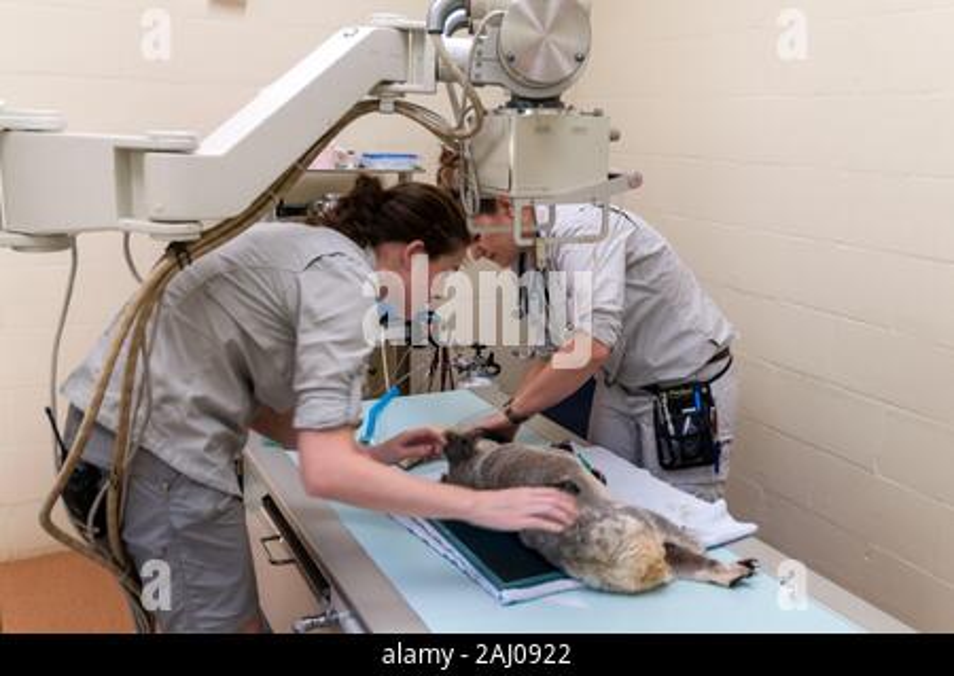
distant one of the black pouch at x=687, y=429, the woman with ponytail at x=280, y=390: the black pouch
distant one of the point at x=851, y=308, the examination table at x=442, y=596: the point at x=851, y=308
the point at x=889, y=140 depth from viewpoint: 345 centimetres
